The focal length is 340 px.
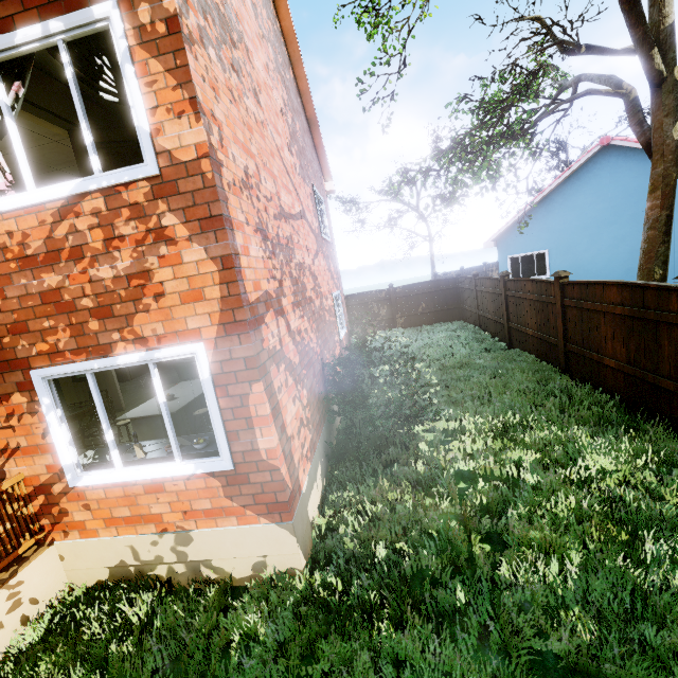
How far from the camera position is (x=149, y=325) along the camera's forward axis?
11.3 feet

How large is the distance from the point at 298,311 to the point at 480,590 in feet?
13.4

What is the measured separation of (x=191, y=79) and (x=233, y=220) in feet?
3.89

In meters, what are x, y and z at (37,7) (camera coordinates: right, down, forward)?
(-2.64, -2.90, 2.97)

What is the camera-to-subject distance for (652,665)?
2.44 metres

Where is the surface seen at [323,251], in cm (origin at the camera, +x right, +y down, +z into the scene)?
(-43, -243, 941)

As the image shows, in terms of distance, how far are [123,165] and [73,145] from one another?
0.61 m

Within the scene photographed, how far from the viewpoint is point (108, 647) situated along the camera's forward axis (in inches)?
133

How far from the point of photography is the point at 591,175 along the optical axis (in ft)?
48.6

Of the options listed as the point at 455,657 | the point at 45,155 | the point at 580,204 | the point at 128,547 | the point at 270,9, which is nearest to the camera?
the point at 455,657

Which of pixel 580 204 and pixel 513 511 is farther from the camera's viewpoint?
pixel 580 204

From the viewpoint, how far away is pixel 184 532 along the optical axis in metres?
3.88

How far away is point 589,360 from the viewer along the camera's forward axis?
7.01m

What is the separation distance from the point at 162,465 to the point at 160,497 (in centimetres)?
40

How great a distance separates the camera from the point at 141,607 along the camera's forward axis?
146 inches

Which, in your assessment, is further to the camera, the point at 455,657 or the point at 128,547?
the point at 128,547

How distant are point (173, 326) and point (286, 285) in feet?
6.32

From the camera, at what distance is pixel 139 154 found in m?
4.94

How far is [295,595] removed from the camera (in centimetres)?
350

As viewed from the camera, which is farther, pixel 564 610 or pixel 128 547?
pixel 128 547

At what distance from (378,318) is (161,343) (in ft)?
49.1

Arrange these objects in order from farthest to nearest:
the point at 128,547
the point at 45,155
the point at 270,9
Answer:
the point at 270,9 → the point at 45,155 → the point at 128,547

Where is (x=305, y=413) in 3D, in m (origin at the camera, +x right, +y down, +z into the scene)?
(-0.49, 1.09, 4.93)
